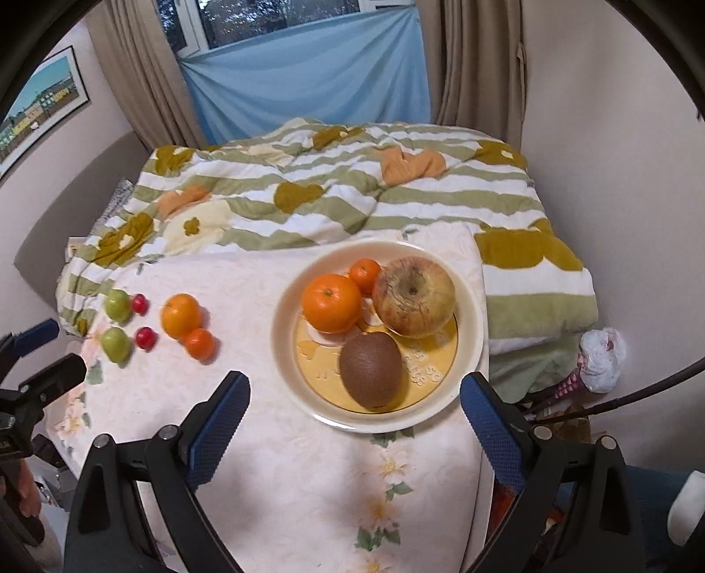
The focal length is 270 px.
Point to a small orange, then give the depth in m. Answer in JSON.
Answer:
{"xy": [365, 274], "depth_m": 0.271}

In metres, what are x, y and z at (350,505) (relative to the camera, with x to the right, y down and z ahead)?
(-0.003, 0.170, 0.180)

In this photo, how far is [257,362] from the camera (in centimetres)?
26.9

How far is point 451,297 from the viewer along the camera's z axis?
0.704ft

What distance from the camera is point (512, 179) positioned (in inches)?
25.58

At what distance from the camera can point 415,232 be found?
33.8 cm

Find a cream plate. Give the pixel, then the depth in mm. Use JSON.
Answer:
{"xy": [435, 405], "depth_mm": 189}

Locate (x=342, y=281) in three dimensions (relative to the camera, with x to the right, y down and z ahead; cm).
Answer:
(-1.0, -1.8, 25.0)

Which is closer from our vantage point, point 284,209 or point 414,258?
point 414,258

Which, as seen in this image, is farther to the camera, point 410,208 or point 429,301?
point 410,208

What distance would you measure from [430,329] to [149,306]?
41.6 centimetres

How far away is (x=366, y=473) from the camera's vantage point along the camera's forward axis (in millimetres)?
195

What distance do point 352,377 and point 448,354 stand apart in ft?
0.308

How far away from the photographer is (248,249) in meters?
0.642

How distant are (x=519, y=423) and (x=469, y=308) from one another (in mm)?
178

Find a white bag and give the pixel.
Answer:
[602,359]

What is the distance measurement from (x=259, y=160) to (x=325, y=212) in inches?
20.06

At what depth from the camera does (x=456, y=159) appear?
2.444 feet

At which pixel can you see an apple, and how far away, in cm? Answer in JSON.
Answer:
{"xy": [413, 296], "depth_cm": 21.4}

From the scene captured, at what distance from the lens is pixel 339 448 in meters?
0.211

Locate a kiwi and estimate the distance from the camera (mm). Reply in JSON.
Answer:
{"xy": [371, 369], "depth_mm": 202}

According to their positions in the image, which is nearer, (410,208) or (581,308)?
(581,308)
